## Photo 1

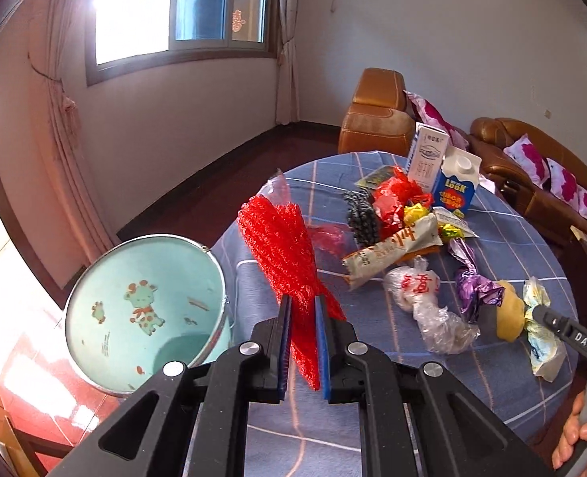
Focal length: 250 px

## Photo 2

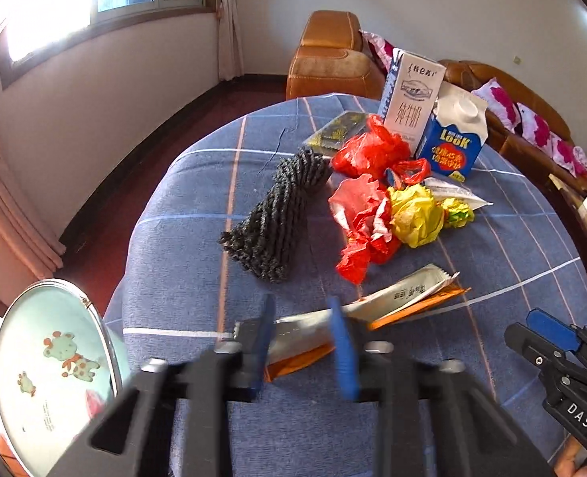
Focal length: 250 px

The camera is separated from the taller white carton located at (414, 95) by 21.8 cm.
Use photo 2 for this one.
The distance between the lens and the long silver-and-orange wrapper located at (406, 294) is 14.3 cm.
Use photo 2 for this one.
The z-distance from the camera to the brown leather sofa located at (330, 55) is 85.6 cm.
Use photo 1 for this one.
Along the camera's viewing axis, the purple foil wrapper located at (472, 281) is 19.5 cm out.
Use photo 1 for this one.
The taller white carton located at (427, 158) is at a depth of 36.0 cm.
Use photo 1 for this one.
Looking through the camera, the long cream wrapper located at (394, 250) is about 25.0 cm away.
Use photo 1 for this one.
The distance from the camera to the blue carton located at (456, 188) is 35.3 cm.
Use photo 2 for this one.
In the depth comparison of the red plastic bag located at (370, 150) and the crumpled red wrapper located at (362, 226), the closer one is the crumpled red wrapper.
